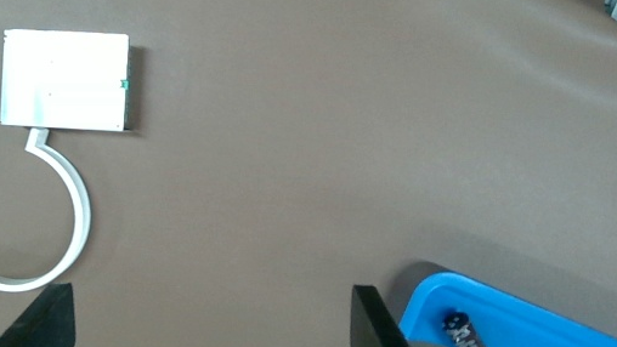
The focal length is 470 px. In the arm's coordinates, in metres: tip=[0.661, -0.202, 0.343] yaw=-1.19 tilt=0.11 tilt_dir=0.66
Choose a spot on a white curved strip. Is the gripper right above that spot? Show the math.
White curved strip: at (83, 212)
Going straight down, the gripper lands at: (243, 195)
Error right in the image ≈ -0.171 m
Error up in the image ≈ -0.015 m
Image right, in the arm's axes = (cos(yaw), sin(yaw)) = (cos(-1.19), sin(-1.19)) = (0.372, -0.928)
Image up, in the arm's axes = (-sin(yaw), cos(yaw)) = (0.928, 0.372)
Move = error right × image right + error up × image up = -0.171 × (0.372, -0.928) + (-0.015) × (0.928, 0.372) = (-0.078, 0.153) m
Target = tip + move = (0.661, -0.202) + (-0.078, 0.153) = (0.583, -0.049) m
Distance to move = √((-0.078)² + 0.153²) = 0.172 m
Lined up (within 0.02 m)? 0.172 ≥ 0.02, so no
